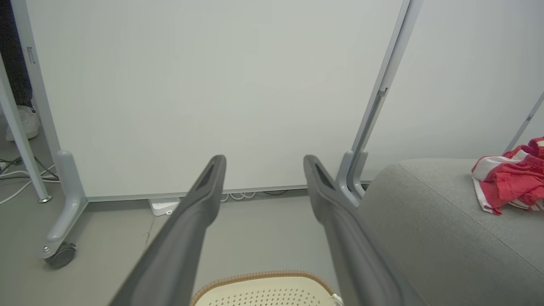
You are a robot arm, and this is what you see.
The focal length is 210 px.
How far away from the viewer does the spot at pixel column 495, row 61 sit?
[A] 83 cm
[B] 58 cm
A
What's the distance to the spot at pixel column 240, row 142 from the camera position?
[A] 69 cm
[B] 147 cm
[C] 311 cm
A
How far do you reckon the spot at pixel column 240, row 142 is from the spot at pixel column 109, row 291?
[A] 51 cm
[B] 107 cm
A
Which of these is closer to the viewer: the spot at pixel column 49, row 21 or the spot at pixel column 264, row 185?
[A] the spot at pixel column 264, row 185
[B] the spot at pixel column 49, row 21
B
